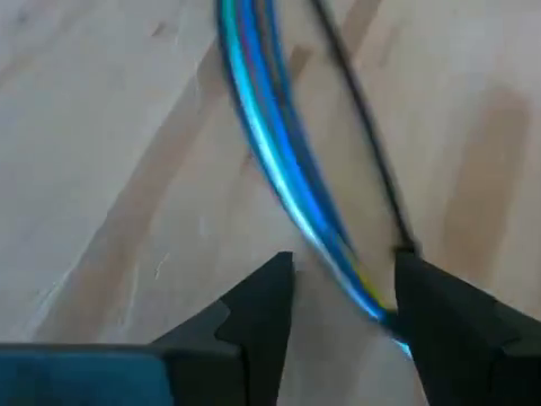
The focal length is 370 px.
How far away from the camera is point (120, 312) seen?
0.105 meters

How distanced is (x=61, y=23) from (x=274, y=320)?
0.104 m

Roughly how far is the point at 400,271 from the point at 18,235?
0.101 metres

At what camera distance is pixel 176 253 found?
0.112 metres

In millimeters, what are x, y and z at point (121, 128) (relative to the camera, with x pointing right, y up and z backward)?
(-44, 22, -113)

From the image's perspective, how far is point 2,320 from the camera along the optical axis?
97mm

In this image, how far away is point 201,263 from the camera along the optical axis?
0.371 ft

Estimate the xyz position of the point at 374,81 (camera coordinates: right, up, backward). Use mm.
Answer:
(42, 49, -143)

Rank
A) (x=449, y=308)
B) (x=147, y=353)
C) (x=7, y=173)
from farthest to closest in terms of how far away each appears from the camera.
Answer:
(x=7, y=173), (x=449, y=308), (x=147, y=353)

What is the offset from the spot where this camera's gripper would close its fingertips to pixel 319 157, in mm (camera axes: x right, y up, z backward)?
(-4, 36, -22)

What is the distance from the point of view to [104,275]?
0.346 feet

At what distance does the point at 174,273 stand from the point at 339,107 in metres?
0.082

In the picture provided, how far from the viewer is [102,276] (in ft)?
0.345

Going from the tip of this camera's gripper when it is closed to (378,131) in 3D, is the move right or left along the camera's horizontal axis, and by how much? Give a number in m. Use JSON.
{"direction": "right", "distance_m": 0.021}

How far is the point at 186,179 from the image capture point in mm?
116

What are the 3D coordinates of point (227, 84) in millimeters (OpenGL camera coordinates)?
(-14, 40, -125)

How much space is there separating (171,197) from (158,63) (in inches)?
1.69

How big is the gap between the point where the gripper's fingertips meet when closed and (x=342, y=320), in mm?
26

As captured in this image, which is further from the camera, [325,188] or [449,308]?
[325,188]

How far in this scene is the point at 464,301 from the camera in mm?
69

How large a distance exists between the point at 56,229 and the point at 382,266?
0.343 feet

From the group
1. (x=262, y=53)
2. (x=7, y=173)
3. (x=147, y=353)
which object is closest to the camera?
(x=147, y=353)

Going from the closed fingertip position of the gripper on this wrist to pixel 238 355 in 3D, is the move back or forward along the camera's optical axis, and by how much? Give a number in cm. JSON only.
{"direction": "back", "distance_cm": 5.3}

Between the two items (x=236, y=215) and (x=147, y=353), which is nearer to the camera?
(x=147, y=353)

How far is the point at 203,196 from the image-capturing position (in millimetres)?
116

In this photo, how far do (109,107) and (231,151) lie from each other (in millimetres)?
37

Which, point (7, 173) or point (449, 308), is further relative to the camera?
point (7, 173)
